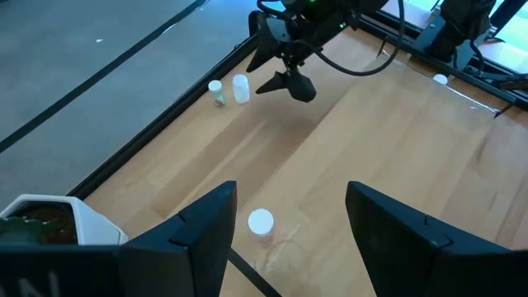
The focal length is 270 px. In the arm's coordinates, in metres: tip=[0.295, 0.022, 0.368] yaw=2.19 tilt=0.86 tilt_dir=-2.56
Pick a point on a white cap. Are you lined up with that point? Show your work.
White cap: at (260, 223)
Spot straight below the gripper: (267, 264)
Gap right in the picture ~ -0.011 m
Gap up in the picture ~ 0.033 m
Picture right, in the arm's axes = (cos(yaw), sin(yaw)) = (cos(2.19), sin(2.19)) = (-0.580, 0.814)
Picture up, in the arm's axes = (-sin(yaw), cos(yaw)) = (-0.814, -0.580)
Move = gap right * picture right + gap up * picture up = -0.011 * (-0.580, 0.814) + 0.033 * (-0.814, -0.580) = (-0.020, -0.028) m
Target = tip + move = (0.295, 0.022) + (-0.020, -0.028) = (0.275, -0.006) m
Length of the move = sqrt((-0.020)**2 + (-0.028)**2) = 0.034 m
Lined up (within 0.02 m)? 0.034 >= 0.02, so no
